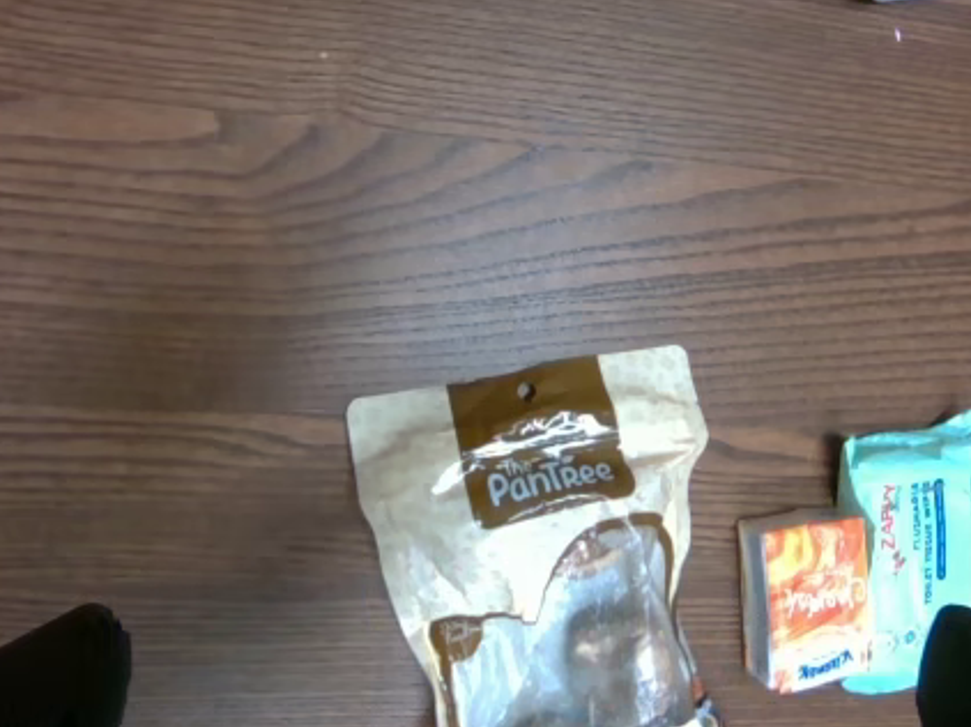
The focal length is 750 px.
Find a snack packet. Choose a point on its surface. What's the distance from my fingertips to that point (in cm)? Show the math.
Where the fingertips would meet: pixel (503, 648), depth ≈ 9.5 cm
Snack packet: pixel (521, 465), depth ≈ 31.0 cm
Ahead = object depth − fingertip depth = 31.0 − 9.5 = 21.5 cm
Right of the fingertips ≈ 0.5 cm
Down from the fingertips ≈ 0.0 cm
Straight-line distance = √(ahead² + right² + down²) = √(21.5² + 0.5² + 0.0²) = 21.5 cm
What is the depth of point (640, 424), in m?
0.325
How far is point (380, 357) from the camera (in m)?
0.318
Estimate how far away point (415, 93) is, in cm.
31.6
